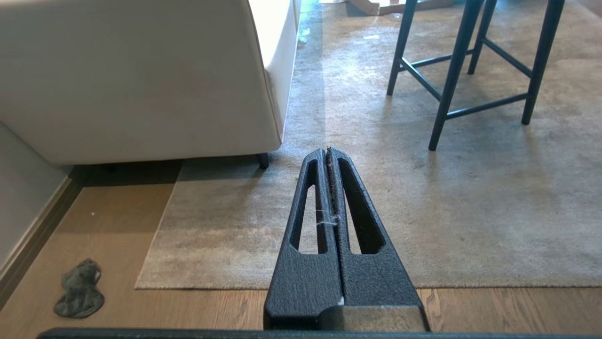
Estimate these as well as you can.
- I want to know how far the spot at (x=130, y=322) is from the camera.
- Close to 0.803 m.
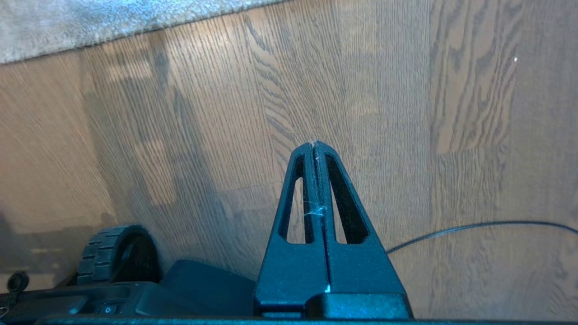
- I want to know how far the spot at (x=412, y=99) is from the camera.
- Close to 0.442 m.
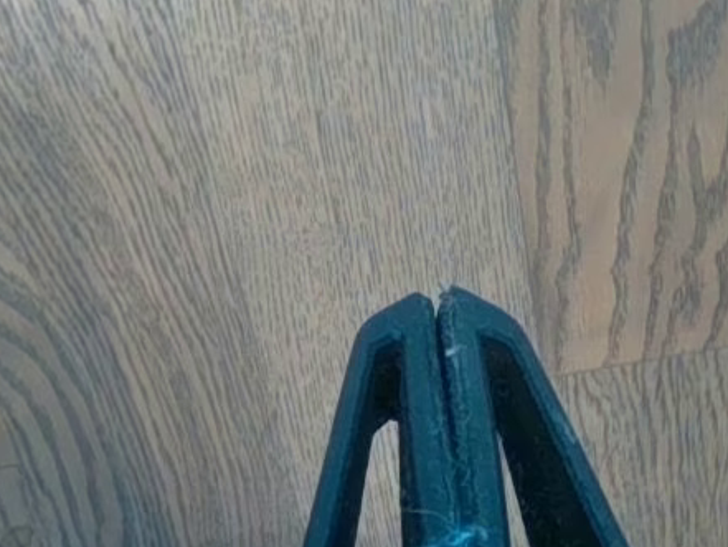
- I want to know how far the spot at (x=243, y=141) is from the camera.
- Close to 0.451 m.
